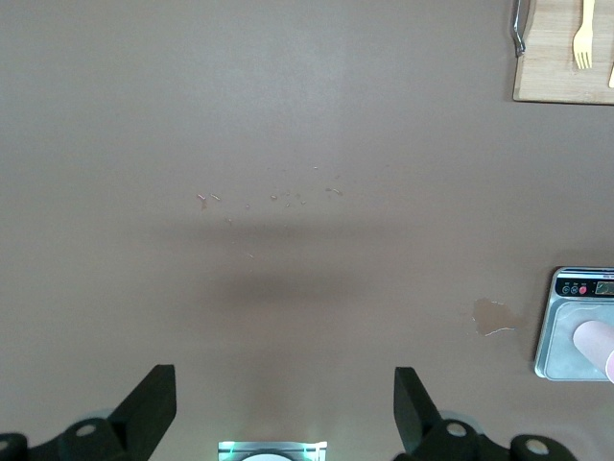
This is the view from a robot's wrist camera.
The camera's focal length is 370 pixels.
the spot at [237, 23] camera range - 50.0 cm.
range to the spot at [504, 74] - 53.5 cm.
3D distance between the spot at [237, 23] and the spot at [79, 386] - 62.5 cm.
